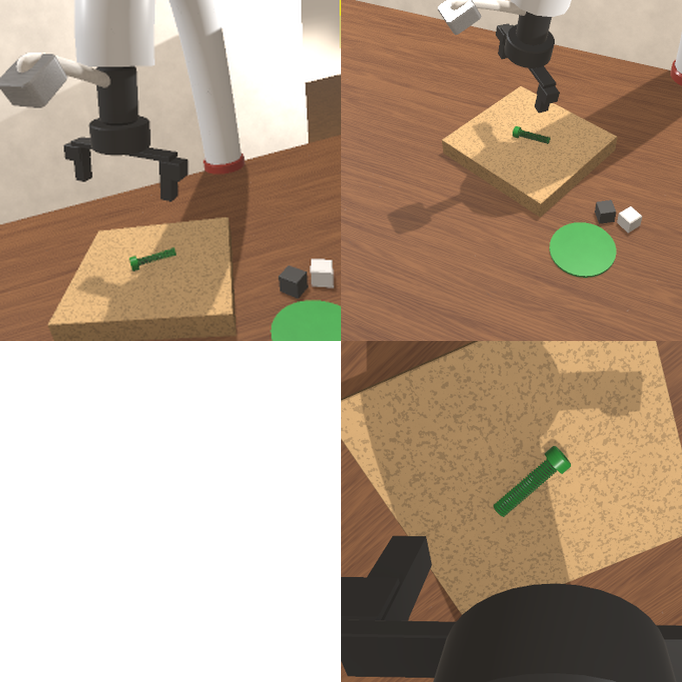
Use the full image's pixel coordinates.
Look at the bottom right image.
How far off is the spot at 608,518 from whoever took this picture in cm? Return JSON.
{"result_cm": 29.0}
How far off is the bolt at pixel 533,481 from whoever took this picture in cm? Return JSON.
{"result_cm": 25.9}
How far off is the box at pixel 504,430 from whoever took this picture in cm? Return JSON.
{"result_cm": 25.6}
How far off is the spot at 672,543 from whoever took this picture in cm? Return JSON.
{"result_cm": 34.1}
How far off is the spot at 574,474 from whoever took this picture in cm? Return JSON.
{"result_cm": 27.2}
